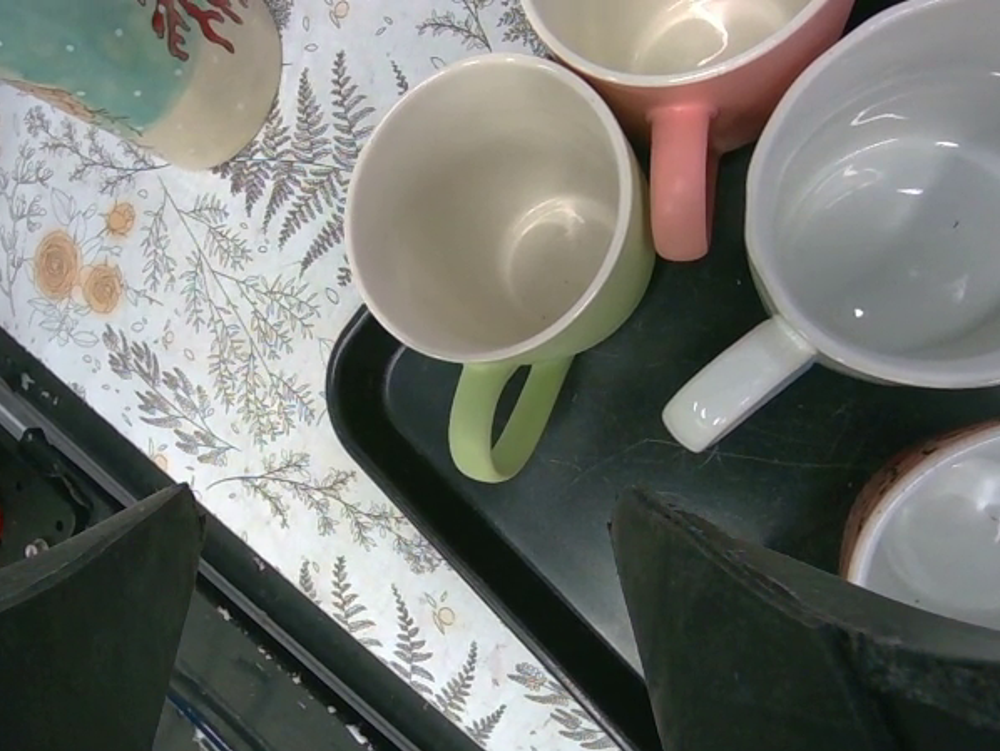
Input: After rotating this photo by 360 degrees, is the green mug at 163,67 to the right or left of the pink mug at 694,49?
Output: Left
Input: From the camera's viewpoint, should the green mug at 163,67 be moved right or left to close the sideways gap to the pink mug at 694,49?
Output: Right
